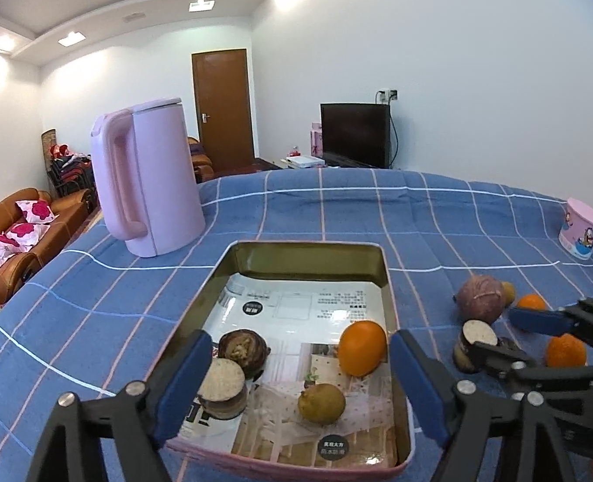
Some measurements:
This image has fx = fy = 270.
Question: Depth estimate for point column 416, row 126, please.
Answer: About 140 centimeters from the camera.

Question: Depth to the pink tin located at column 238, row 464, please.
Answer: About 9 centimeters from the camera.

Question: Tell me the distance from the viewpoint to point column 305, row 98.
Answer: Looks like 248 centimeters.

